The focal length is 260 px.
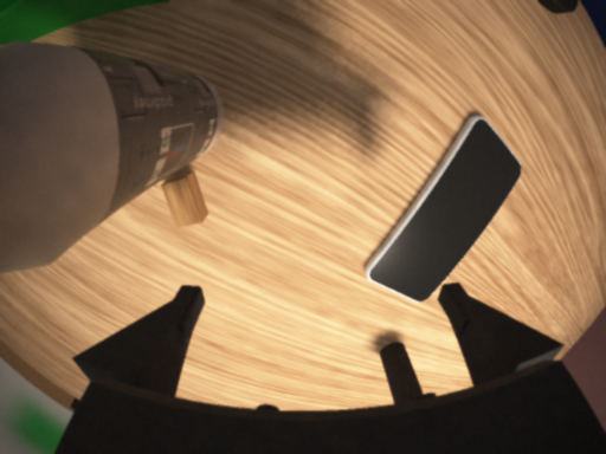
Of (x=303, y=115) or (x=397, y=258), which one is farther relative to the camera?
(x=397, y=258)

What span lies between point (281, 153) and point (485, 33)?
0.186 metres

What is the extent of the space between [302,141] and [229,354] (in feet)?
0.741

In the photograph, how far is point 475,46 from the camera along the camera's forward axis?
0.429ft

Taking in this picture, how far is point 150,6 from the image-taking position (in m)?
0.112

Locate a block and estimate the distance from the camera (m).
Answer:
(185, 200), 0.158 m

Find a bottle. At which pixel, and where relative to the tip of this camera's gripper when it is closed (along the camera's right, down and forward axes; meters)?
(88,141), offset (-0.055, -0.048, -0.067)

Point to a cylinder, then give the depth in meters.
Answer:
(400, 373), 0.218 meters

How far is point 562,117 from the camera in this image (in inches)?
5.85

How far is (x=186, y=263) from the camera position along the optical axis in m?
0.199

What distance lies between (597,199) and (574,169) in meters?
0.101

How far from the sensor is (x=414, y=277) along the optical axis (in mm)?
204

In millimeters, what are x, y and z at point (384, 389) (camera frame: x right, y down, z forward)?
(112, 225, 302)

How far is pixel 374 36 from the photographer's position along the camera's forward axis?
0.434 feet

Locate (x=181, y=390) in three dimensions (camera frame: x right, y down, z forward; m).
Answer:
(-0.172, 0.233, 0.293)

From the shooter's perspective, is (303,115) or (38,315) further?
(38,315)

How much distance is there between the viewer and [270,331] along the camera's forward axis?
0.773 feet

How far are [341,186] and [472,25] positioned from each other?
0.543 ft

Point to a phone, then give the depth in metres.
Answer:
(447, 213), 0.180 metres

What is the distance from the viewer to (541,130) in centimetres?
15.6
